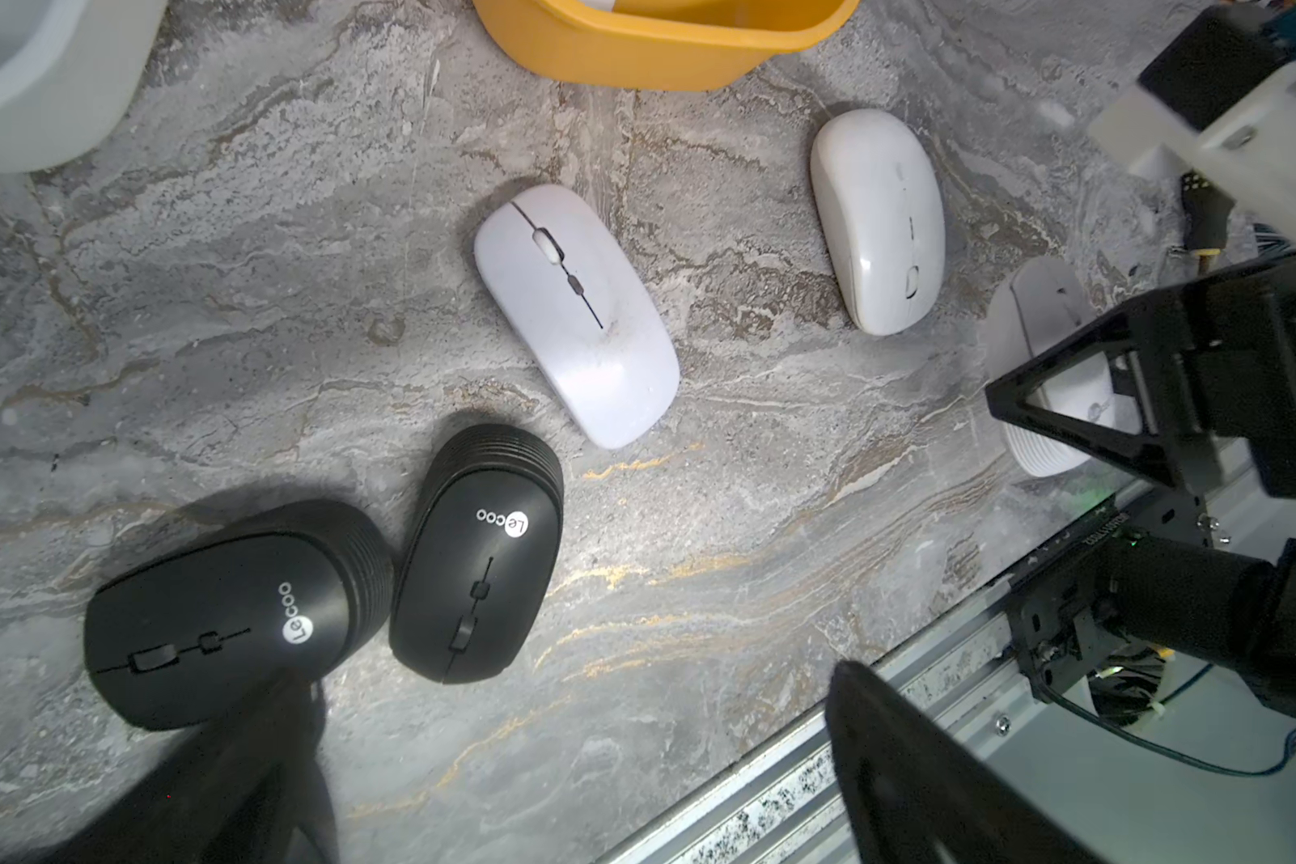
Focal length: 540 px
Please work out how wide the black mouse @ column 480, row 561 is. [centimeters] 5.6 cm
